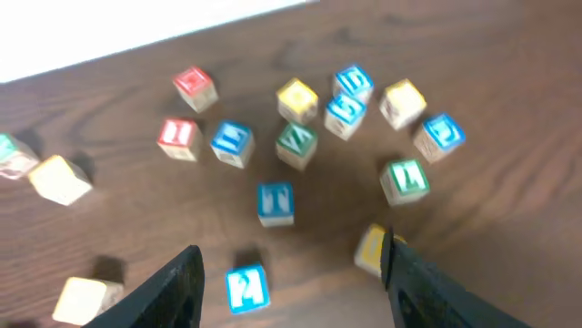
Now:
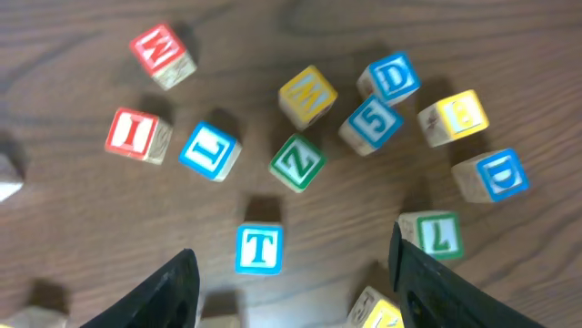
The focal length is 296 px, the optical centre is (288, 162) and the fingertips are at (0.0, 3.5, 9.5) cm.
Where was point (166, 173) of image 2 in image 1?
[200, 168]
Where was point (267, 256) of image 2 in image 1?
[282, 205]
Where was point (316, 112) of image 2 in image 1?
[306, 107]
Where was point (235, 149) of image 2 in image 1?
[251, 141]
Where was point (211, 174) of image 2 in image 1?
[236, 154]
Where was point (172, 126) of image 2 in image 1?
[203, 134]
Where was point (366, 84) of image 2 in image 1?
[337, 88]
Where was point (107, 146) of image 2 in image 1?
[159, 142]
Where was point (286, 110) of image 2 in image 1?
[284, 112]
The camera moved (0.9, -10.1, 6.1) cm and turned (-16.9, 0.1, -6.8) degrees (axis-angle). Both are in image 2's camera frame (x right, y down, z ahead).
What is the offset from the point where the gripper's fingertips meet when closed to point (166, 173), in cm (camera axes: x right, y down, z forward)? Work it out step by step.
Match in image 1: (200, 168)
Lens distortion: small
Corrected for the turn = (200, 168) rotated by (16.9, -0.1, 6.8) degrees = (201, 68)
Shift in y = 68 - 173 = -105 px
Pixels from centre = 68 - 162 = -94 px
Depth = (focal length * move down - pixels from centre * move ahead) / shift = (296 * (-10.1) - (-94) * 6.1) / (-105) = (-2989.6 - (-573.4)) / (-105) = -2416.2 / (-105) = 23.0 cm
Right of the camera = (x - centre x) * depth / focal length = (166 - 288) * 23.0 / 296 = -9.5 cm
Down from the camera = (y - centre y) * depth / focal length = (173 - 162) * 23.0 / 296 = 0.9 cm
From the fingertips = (right, down, depth) - fingertips = (-9.5, 0.9, 23.0) - (0.0, 3.5, 9.5) = (-9.5, -2.6, 13.5) cm
Between the fingers? no
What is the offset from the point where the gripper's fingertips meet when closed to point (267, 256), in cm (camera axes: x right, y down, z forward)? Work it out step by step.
Match in image 1: (282, 205)
Lens distortion: small
Corrected for the turn = (282, 205) rotated by (16.9, -0.1, 6.8) degrees = (282, 116)
Shift in y = 116 - 256 = -140 px
Pixels from centre = 116 - 162 = -46 px
Depth = (focal length * move down - pixels from centre * move ahead) / shift = (296 * (-10.1) - (-46) * 6.1) / (-140) = (-2989.6 - (-280.6)) / (-140) = -2709 / (-140) = 19.4 cm
Right of the camera = (x - centre x) * depth / focal length = (267 - 288) * 19.4 / 296 = -1.4 cm
Down from the camera = (y - centre y) * depth / focal length = (256 - 162) * 19.4 / 296 = 6.2 cm
From the fingertips = (right, down, depth) - fingertips = (-1.4, 6.2, 19.4) - (0.0, 3.5, 9.5) = (-1.4, 2.7, 9.9) cm
Between the fingers? no
